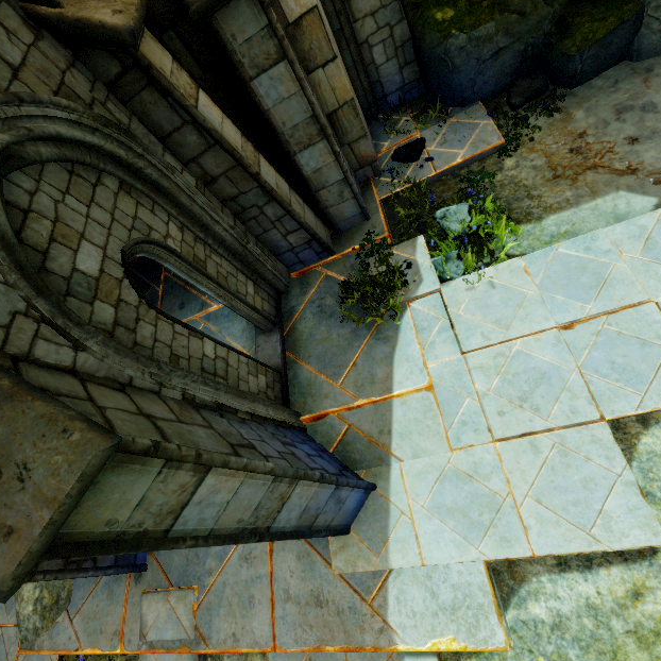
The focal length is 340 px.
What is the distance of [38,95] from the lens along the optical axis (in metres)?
2.76

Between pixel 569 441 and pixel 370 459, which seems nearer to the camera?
pixel 569 441

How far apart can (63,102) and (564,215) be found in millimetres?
6073

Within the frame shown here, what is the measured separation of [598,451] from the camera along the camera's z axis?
11.9 ft

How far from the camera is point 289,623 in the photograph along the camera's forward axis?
4.25m

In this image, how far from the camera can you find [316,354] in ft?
18.4

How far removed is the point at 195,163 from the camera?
4355mm

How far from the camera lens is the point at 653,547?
3.34 meters

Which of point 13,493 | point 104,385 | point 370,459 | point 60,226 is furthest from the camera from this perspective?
point 370,459

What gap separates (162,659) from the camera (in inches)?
188

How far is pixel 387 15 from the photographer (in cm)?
583

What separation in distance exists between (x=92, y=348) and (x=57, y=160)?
1.85 meters

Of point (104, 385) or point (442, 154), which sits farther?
point (442, 154)

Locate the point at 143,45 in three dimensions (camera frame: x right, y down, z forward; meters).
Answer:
(-1.90, -2.91, 3.46)

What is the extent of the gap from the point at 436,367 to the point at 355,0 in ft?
20.0

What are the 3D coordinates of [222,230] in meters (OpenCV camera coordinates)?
(-1.57, -1.46, 4.94)

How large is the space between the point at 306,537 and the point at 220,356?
7.52 feet

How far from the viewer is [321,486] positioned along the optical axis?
11.4 feet

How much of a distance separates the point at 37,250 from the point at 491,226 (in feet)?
18.2

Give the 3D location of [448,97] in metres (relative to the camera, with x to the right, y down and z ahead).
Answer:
(2.21, -4.36, 6.38)

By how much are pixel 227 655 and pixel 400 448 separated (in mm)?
3691

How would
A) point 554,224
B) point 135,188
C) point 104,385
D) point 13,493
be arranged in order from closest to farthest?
1. point 13,493
2. point 104,385
3. point 135,188
4. point 554,224

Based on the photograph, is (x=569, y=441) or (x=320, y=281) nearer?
(x=569, y=441)
